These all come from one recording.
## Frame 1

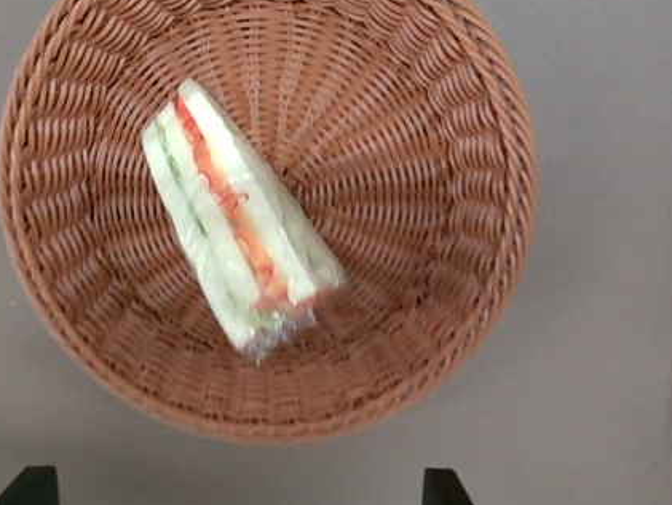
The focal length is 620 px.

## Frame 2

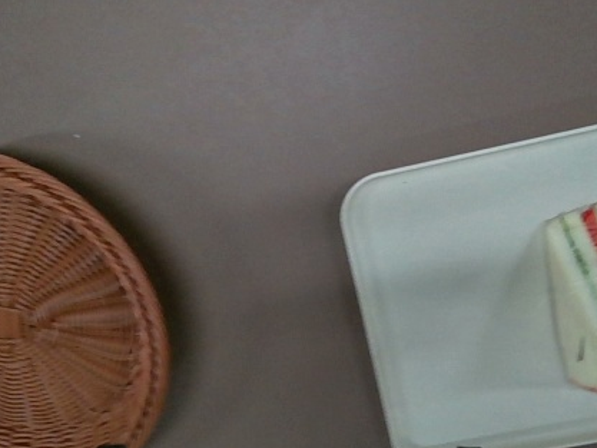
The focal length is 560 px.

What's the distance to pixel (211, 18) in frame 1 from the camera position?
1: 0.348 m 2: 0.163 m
1
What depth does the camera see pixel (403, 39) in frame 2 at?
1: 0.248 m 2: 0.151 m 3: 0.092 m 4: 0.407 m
4
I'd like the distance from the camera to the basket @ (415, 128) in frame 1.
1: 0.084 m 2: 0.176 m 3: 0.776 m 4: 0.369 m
4
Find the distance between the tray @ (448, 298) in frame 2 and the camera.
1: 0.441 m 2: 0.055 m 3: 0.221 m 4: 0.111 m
1
